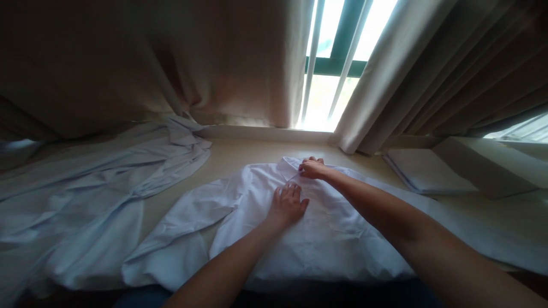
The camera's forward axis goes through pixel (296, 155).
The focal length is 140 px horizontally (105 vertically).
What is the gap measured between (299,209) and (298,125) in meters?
0.531

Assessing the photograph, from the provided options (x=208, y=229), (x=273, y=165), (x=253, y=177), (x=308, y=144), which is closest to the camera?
(x=208, y=229)

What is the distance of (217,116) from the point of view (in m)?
0.621

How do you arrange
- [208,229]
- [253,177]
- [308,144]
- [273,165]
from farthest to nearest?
[308,144]
[273,165]
[253,177]
[208,229]

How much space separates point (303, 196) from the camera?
446mm

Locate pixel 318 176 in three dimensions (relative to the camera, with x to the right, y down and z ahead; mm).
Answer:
(63, 81, 389)

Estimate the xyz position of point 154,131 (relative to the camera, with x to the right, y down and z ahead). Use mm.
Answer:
(-603, -133, 573)

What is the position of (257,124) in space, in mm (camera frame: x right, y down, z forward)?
(-199, -202, 679)

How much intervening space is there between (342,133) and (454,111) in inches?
18.57

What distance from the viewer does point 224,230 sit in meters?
0.337

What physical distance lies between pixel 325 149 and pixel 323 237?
548 mm

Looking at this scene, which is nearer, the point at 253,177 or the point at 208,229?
the point at 208,229

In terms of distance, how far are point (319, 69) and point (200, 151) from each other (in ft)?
2.113

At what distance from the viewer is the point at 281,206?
1.211 ft

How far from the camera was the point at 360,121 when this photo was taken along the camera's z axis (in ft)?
1.667

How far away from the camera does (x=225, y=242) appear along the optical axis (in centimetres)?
31.9

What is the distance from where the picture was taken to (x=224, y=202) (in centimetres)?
40.4

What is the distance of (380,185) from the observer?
514mm

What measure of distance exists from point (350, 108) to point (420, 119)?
1.059 feet

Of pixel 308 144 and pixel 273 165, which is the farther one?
pixel 308 144

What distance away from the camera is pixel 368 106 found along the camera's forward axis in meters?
0.463

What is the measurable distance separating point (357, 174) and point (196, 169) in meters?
0.620
